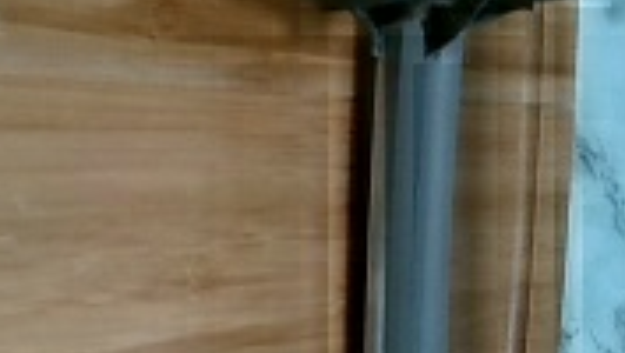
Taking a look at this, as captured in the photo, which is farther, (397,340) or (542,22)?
(542,22)

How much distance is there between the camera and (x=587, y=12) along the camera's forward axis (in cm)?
34.0

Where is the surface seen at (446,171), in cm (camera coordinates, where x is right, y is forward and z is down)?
(2.6, 21.3, -0.1)

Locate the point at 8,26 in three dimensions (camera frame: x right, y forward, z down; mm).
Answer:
(-44, 156, -22)

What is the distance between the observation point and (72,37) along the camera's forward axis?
0.165 metres

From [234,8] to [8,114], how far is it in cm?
5.1

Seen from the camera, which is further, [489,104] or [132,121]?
[489,104]

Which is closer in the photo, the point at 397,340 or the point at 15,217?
the point at 15,217

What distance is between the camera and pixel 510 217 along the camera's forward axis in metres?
0.264

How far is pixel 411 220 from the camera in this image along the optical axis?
211 mm

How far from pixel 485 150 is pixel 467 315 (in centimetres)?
3.8

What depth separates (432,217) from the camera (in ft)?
0.692

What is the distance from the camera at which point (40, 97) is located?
0.161 meters

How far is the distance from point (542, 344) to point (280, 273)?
0.321 ft

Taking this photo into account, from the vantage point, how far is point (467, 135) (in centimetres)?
24.9

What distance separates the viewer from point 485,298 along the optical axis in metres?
0.257

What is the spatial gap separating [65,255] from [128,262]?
13mm

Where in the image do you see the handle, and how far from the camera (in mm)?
(411, 340), 211 mm
